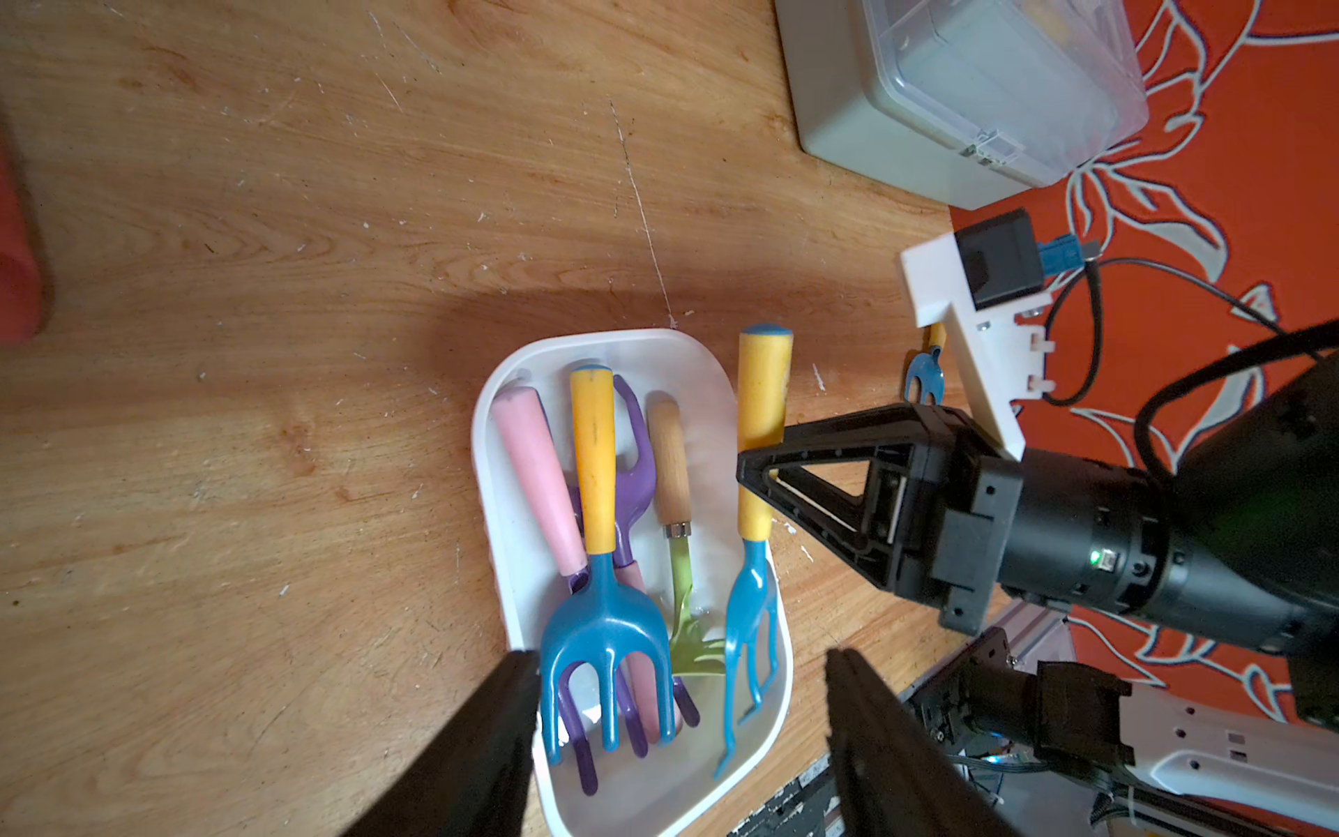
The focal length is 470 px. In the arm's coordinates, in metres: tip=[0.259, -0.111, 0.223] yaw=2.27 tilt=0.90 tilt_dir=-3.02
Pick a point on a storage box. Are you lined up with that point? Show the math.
Storage box: at (482, 448)
Where the gripper would land if it went straight down: (496, 596)
Offset right in the image ≈ -0.012 m
Offset up in the image ≈ 0.060 m
Image right, in the arm's axes = (cos(yaw), sin(yaw)) = (cos(2.27), sin(2.27)) = (-0.644, 0.765)
Image up, in the arm's axes = (-sin(yaw), cos(yaw)) = (-0.765, -0.644)
Move = offset right × image right + offset up × image up = -0.012 × (-0.644, 0.765) + 0.060 × (-0.765, -0.644) = (-0.038, -0.048) m
Goal = tip + move = (0.259, -0.111) + (-0.038, -0.048) = (0.221, -0.159) m
Length of the move = √((-0.038)² + (-0.048)²) = 0.061 m
Lined up (within 0.02 m)? 0.061 ≥ 0.02, so no
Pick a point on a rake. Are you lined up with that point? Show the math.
Rake: at (750, 616)
Where the gripper would land if it went straight down: (496, 596)
Offset right in the image ≈ 0.130 m
Offset up in the image ≈ -0.016 m
Image right, in the arm's axes = (cos(yaw), sin(yaw)) = (cos(2.27), sin(2.27)) = (-0.644, 0.765)
Image up, in the arm's axes = (-sin(yaw), cos(yaw)) = (-0.765, -0.644)
Move = offset right × image right + offset up × image up = 0.130 × (-0.644, 0.765) + (-0.016) × (-0.765, -0.644) = (-0.071, 0.110) m
Goal = tip + move = (0.259, -0.111) + (-0.071, 0.110) = (0.188, -0.001) m
Length of the move = √((-0.071)² + 0.110²) = 0.131 m
Lined up (within 0.02 m)? 0.131 ≥ 0.02, so no
